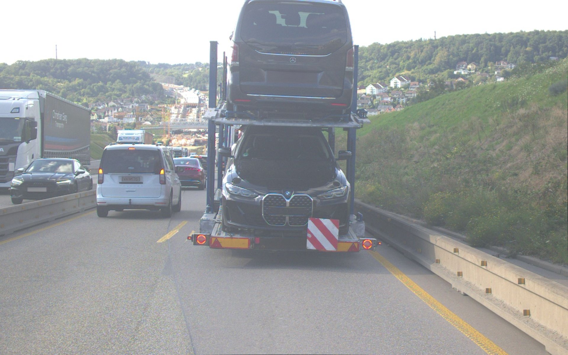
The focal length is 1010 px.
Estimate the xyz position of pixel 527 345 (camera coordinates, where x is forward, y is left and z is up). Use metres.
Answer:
(8.47, -2.05, -1.43)

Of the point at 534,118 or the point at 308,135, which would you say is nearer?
the point at 308,135

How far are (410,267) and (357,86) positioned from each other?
2674mm

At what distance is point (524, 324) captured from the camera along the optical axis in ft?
29.2

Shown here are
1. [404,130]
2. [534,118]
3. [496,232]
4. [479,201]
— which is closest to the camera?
[496,232]

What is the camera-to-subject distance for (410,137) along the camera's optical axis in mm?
62503

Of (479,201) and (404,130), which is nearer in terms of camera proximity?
(479,201)

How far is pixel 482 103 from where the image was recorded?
58.7m

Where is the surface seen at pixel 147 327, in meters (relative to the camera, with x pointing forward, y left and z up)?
(9.24, 1.23, -1.39)

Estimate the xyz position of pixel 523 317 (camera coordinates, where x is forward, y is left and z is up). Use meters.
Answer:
(9.21, -2.19, -1.30)

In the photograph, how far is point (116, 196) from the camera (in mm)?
23973

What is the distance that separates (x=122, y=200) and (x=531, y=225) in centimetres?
1039

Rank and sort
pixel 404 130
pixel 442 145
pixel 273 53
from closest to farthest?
pixel 273 53, pixel 442 145, pixel 404 130

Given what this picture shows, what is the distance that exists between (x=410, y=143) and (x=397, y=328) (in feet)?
161

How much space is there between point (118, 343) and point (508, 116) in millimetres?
42723

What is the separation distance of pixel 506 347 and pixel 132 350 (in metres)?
3.08

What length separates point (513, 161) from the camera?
1452 inches

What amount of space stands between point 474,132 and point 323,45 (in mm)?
36479

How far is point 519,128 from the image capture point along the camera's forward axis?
1703 inches

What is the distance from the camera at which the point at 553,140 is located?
1406 inches

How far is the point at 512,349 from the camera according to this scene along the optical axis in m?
8.34

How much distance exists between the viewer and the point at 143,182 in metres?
24.1

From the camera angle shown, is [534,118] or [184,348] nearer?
[184,348]
